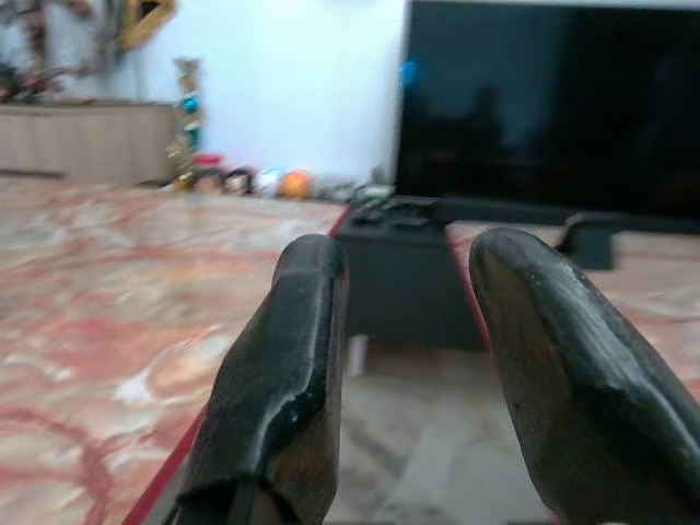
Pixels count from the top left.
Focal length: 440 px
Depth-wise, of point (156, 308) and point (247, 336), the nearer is point (247, 336).
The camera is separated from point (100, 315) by 18 inches.
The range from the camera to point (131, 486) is 10 inches.
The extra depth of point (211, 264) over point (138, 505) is 14 inches.
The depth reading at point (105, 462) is 11 inches.
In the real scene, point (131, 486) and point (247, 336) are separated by 10 inches, point to point.
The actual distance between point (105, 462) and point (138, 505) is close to 2 inches.
